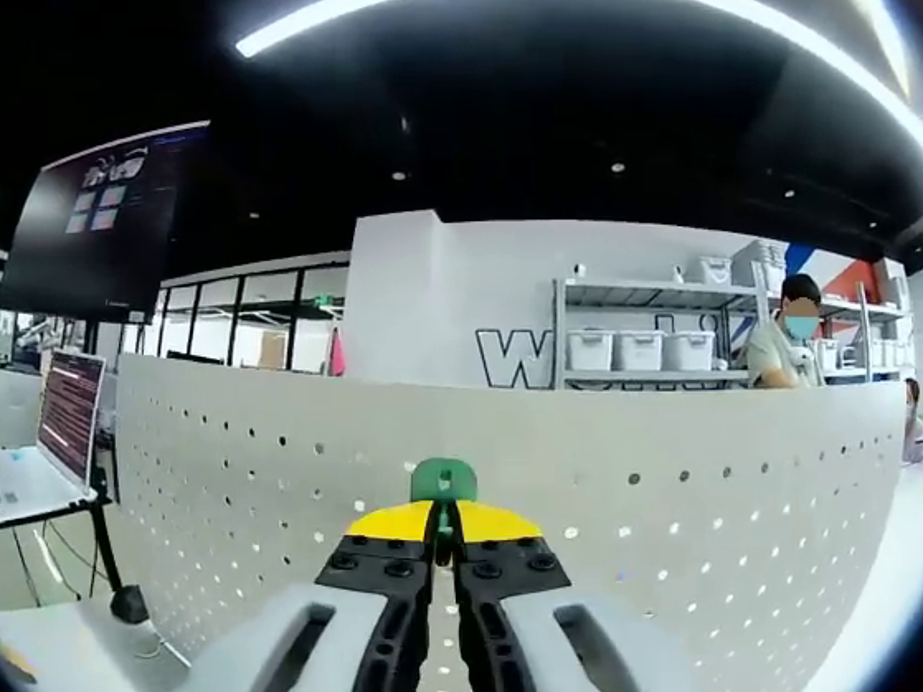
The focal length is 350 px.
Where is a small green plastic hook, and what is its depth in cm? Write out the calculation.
Position in the image: (444, 476)
Edge pixels: (411, 480), (476, 480)
Size in the image = 476 − 411 = 65 px
True size ≈ 2.4 cm
Depth = focal length × true size ÷ size in the image = 350 × 2.4 ÷ 65 = 12.9 cm
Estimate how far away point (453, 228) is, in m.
2.910
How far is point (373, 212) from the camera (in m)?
3.041
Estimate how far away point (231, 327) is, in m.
4.063
